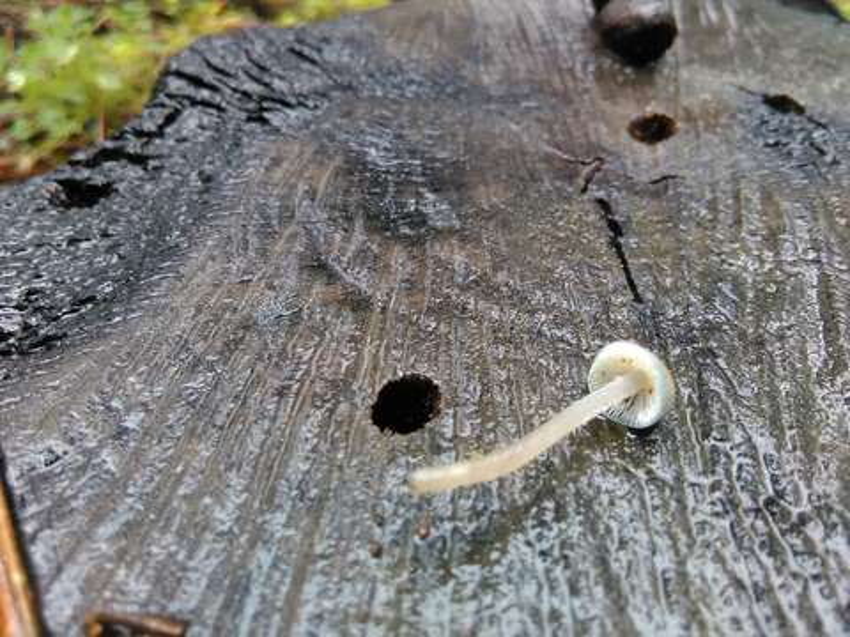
Prompt: Can you estimate how wide the dark knot hole near (406, 404) actually is?
Response: Approximately 11 mm

Prompt: Please work out how wide the curved mushroom stem near (528, 441) is.
Response: Approximately 3 mm

Prompt: Can I get the width of the mushroom cap?
Response: Approximately 13 mm

Prompt: I need the length of the curved mushroom stem near (528, 441).
Response: Approximately 34 mm

Prompt: Tell me the distance from the viewpoint to the curved mushroom stem near (528, 441).
Response: Approximately 154 mm

Prompt: What's the end-to-end length of the mushroom near (610, 395)?
Response: Approximately 39 mm

Prompt: What is the distance between the camera and the mushroom near (610, 395)?
Response: Approximately 159 mm

